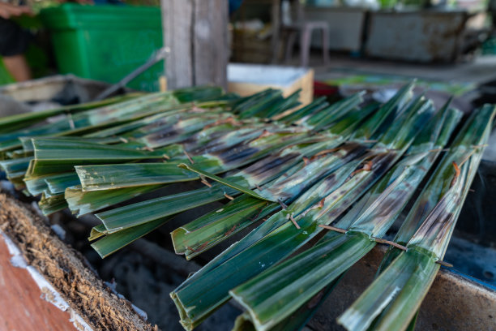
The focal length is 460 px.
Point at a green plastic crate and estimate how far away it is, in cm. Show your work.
Pixel: (105, 42)
Edge pixels: (44, 23), (162, 62)
Apparent size = sqrt((162 - 44)**2 + (62 - 23)**2) = 124 px
Real size ~ 52.0 cm
Distance = focal length * real size / apparent size = 460 * 52.0 / 124 = 192.9 cm
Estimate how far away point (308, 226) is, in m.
0.82
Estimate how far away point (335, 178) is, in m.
0.90
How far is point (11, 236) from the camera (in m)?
0.97
